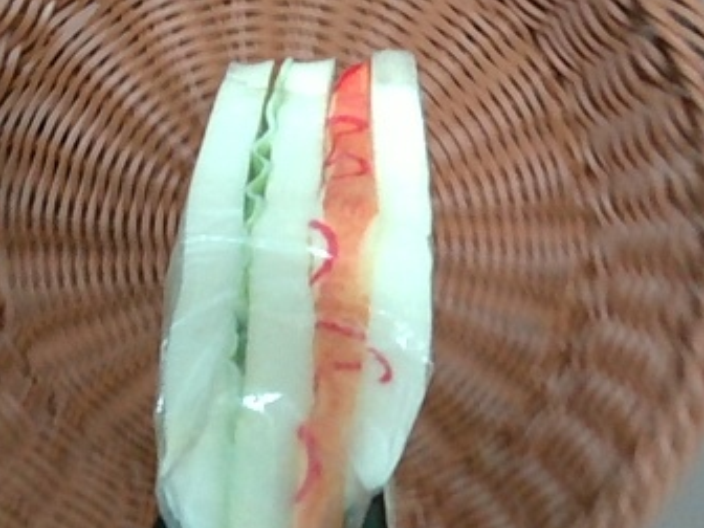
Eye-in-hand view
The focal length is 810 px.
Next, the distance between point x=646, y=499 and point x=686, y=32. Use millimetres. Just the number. 144
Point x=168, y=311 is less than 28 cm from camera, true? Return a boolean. true
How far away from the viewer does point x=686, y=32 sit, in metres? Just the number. 0.236
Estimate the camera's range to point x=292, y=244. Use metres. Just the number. 0.146
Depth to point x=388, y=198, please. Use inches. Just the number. 5.9
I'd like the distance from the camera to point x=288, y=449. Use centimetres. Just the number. 13.4
